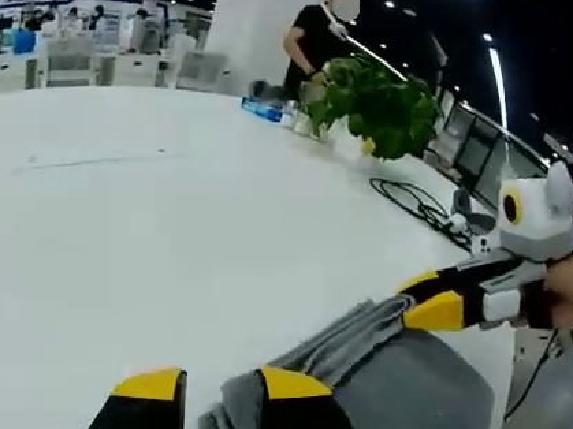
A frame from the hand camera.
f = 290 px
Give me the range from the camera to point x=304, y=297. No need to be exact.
Roughly 26 centimetres

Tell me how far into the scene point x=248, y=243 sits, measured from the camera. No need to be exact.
Roughly 30 centimetres

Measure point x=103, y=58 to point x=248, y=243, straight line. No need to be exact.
Roughly 258 centimetres

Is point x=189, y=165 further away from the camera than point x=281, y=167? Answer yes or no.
No

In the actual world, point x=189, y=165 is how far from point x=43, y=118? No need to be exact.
Roughly 36 centimetres

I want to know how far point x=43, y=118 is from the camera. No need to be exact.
Roughly 41 centimetres

